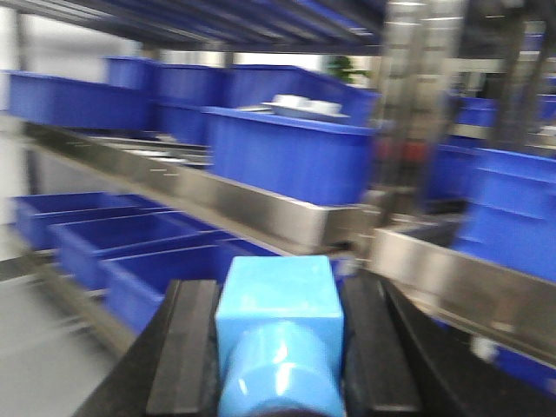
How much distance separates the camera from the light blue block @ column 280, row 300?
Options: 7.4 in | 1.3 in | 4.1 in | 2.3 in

4.1 in

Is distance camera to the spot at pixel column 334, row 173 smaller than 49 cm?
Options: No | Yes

No

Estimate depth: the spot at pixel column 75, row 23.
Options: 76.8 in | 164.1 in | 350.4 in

76.8 in

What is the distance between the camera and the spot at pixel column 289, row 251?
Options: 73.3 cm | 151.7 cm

73.3 cm

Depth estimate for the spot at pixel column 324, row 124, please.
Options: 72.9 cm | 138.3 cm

72.9 cm

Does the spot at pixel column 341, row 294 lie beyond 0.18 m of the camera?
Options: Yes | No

No

